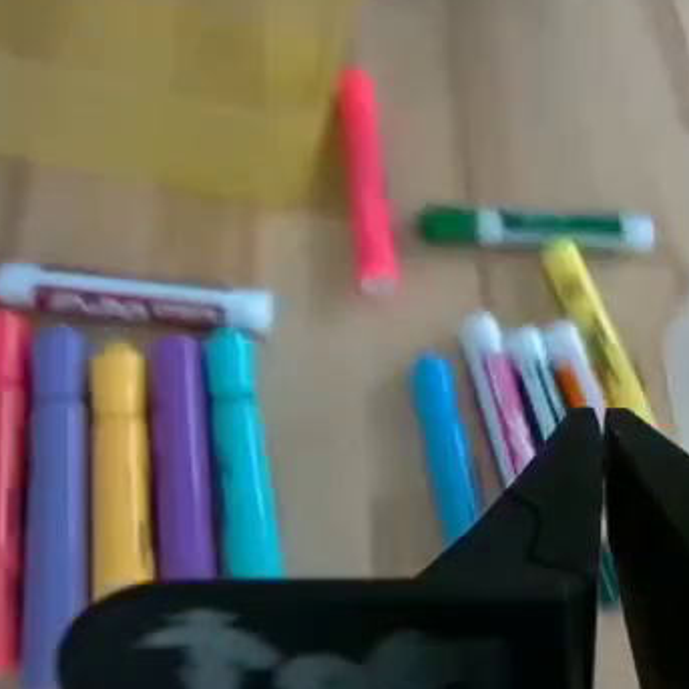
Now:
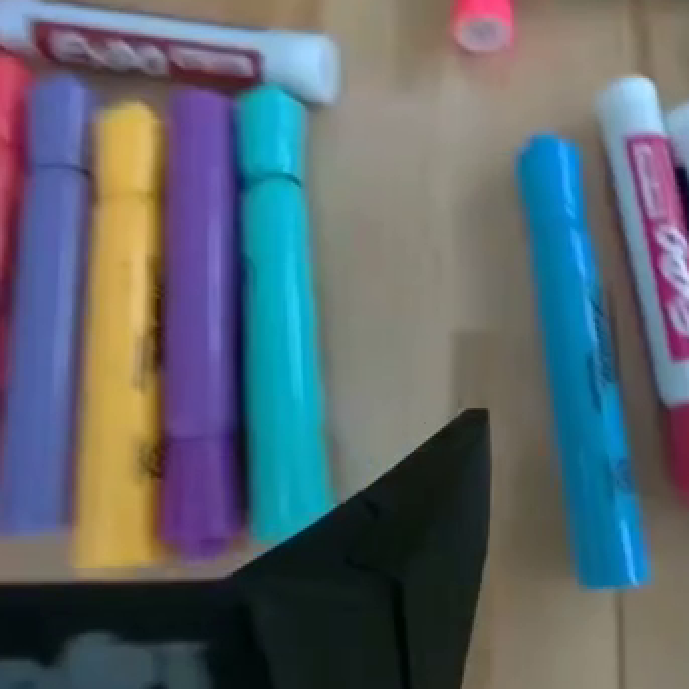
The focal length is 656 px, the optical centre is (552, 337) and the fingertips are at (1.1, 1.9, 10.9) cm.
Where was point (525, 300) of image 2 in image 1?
[419, 470]
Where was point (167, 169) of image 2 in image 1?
[153, 395]
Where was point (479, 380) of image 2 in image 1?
[392, 530]
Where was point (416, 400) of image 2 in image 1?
[347, 552]
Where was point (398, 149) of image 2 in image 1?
[319, 368]
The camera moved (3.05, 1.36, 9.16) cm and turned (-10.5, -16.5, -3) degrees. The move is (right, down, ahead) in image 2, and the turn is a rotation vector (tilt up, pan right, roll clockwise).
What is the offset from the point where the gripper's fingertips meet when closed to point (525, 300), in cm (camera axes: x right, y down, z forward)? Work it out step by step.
Same point in image 1: (419, 470)
Lens distortion: small
With the camera's turn undone = (419, 470) rotated by (10.5, 16.5, 3) degrees = (608, 344)
Disparity in x = 608 - 525 = 83 px
Pixels from centre = 608 - 552 = 56 px
Depth = (focal length * move right - pixels from centre * move ahead) / disparity = (656 * 3.05 - 56 * 9.16) / 83 = (2000.8 - 512.96) / 83 = 1487.84 / 83 = 17.9 cm
Right of the camera = (x - centre x) * depth / focal length = (525 - 552) * 17.9 / 656 = -0.7 cm
Down from the camera = (y - centre y) * depth / focal length = (300 - 337) * 17.9 / 656 = -1.0 cm
Offset = (right, down, depth) - fingertips = (-0.7, -1.0, 17.9) - (1.1, 1.9, 10.9) = (-1.8, -2.9, 7.0) cm
Is that point where the fingertips would close? no
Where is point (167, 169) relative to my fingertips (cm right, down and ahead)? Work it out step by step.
Same point in image 1: (153, 395)
Lens distortion: small
With the camera's turn undone = (153, 395) rotated by (10.5, 16.5, 3) degrees = (379, 260)
Disparity in x = 379 - 167 = 212 px
Pixels from centre = 379 - 552 = -173 px
Depth = (focal length * move right - pixels from centre * move ahead) / disparity = (656 * 3.05 - (-173) * 9.16) / 212 = (2000.8 - (-1584.68)) / 212 = 3585.48 / 212 = 16.9 cm
Right of the camera = (x - centre x) * depth / focal length = (167 - 552) * 16.9 / 656 = -9.9 cm
Down from the camera = (y - centre y) * depth / focal length = (169 - 337) * 16.9 / 656 = -4.3 cm
Offset = (right, down, depth) - fingertips = (-9.9, -4.3, 16.9) - (1.1, 1.9, 10.9) = (-11.0, -6.2, 6.0) cm
Is that point where the fingertips would close? no
